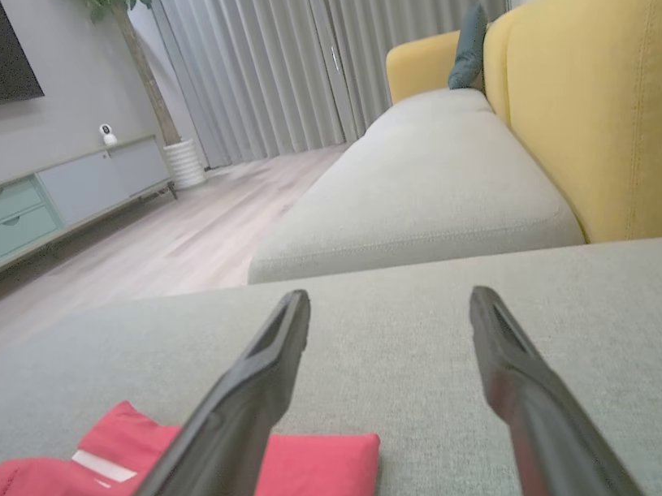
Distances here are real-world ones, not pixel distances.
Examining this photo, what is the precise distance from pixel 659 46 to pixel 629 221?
0.206 meters

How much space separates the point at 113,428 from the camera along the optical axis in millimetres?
274

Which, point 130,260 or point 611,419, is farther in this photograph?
point 130,260

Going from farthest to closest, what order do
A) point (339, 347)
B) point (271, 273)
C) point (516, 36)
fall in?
point (516, 36)
point (271, 273)
point (339, 347)

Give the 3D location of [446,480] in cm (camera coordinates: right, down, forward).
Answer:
(5.9, 12.0, 19.4)

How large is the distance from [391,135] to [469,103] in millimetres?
610

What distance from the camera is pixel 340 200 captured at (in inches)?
30.86

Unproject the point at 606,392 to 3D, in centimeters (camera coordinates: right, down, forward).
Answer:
(15.9, 8.4, 20.8)

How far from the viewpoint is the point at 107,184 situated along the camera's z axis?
8.973 ft

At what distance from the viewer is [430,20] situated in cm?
332.5

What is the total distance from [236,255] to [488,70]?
1.506m

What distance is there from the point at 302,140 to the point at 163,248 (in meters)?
2.237

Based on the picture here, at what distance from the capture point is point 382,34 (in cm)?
347.9

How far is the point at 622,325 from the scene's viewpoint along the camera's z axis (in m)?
0.251

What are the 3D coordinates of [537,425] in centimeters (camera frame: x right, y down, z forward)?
(3.7, 3.2, 6.6)

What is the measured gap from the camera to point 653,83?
40.2 centimetres

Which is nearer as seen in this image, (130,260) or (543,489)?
(543,489)

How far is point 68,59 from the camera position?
2986 millimetres

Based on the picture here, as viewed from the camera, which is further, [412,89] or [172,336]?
[412,89]

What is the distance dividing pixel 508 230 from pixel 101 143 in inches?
128.38

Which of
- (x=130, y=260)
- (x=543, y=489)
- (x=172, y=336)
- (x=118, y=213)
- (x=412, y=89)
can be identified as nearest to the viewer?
(x=543, y=489)

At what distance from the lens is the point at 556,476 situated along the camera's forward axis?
0.057 meters

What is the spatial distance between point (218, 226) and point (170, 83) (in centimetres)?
246.6
